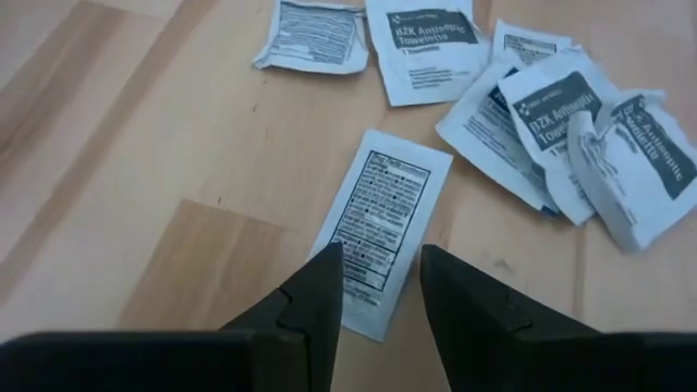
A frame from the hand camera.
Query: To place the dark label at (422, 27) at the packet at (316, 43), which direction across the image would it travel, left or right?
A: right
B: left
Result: B
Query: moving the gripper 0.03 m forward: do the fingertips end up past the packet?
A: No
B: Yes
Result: A
